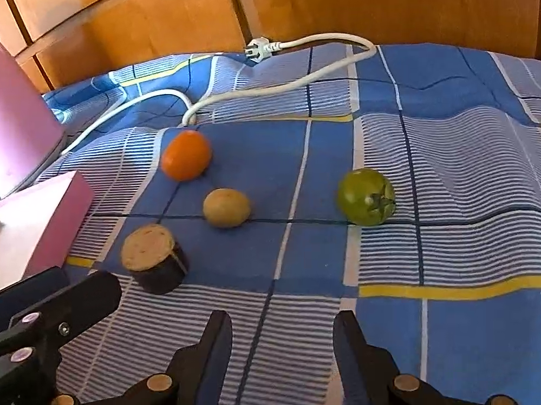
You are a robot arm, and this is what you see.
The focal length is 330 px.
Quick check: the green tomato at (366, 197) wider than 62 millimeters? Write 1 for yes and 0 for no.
0

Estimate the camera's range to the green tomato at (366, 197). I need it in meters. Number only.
0.174

